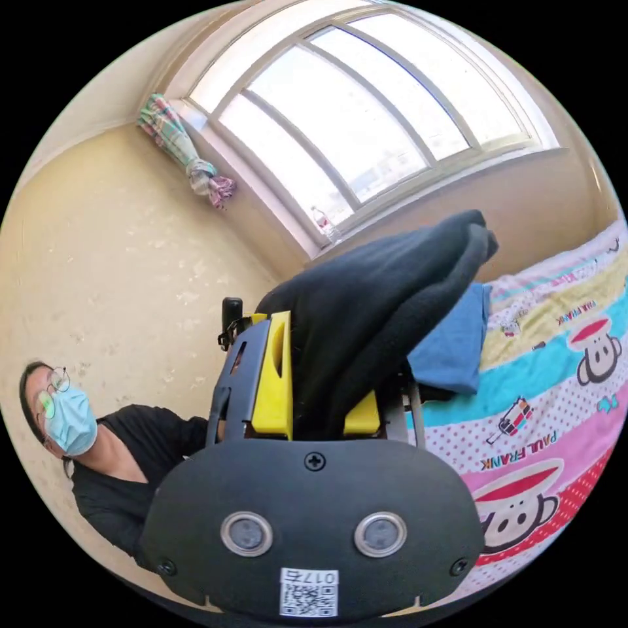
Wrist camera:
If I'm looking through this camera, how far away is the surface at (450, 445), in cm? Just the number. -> 25.5
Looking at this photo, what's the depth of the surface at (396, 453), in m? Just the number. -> 0.044
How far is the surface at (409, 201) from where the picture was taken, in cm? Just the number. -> 71.5
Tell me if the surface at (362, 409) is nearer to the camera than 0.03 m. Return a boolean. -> false
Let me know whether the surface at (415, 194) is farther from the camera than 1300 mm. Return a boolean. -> false
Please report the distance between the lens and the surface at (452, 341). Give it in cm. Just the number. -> 38.1
